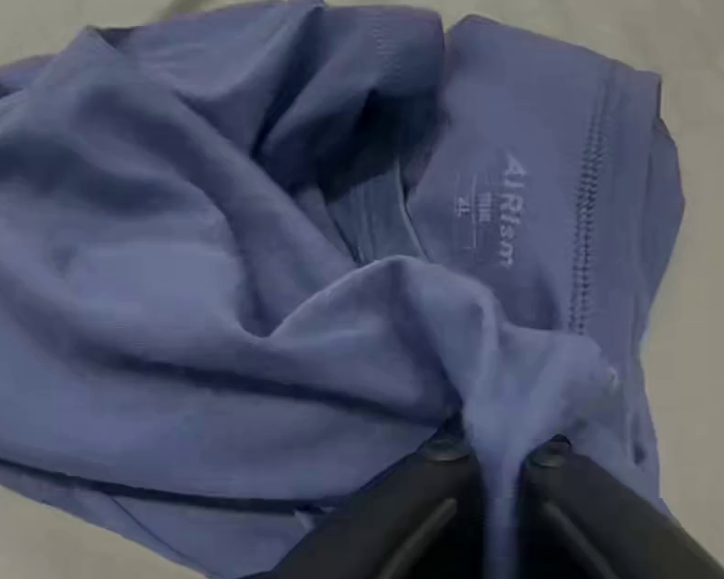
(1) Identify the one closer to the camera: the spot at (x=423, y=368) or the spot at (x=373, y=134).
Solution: That's the spot at (x=423, y=368).
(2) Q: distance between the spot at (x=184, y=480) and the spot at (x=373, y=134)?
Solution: It comes to 4.3 inches.
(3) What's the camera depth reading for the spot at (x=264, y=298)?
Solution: It's about 5.5 inches away.
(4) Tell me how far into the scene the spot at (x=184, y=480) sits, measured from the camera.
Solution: 4.9 inches or so.
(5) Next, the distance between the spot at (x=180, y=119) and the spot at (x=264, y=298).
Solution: Straight line: 2.2 inches.
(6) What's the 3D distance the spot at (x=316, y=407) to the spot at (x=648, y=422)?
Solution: ~3.6 inches
